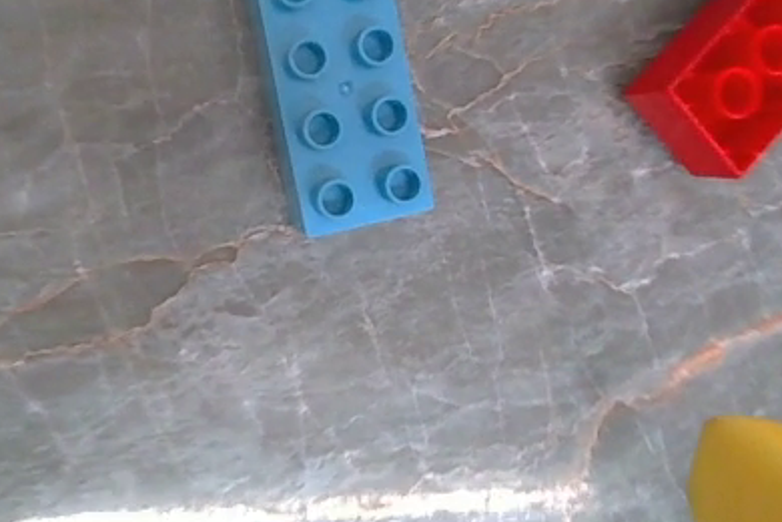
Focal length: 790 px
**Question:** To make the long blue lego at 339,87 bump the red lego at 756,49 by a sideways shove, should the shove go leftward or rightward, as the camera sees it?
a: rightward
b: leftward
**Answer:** a

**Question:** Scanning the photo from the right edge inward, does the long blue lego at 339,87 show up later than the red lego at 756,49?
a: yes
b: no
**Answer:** a

